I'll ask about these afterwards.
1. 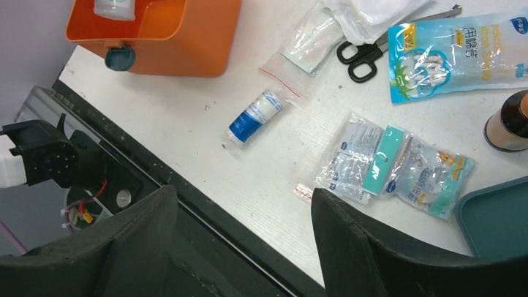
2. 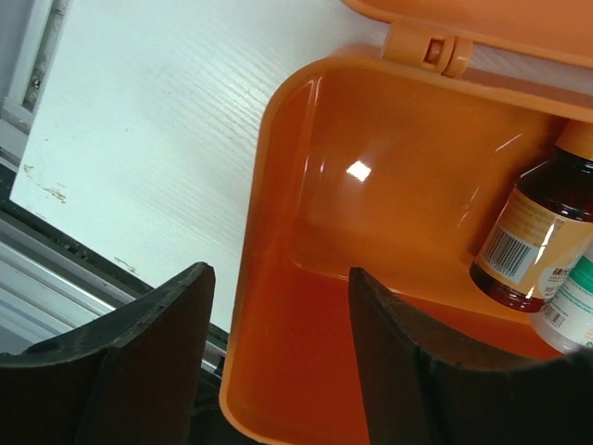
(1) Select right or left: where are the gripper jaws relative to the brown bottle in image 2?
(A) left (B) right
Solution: (A) left
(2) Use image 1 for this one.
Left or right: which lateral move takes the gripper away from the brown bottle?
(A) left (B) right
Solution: (A) left
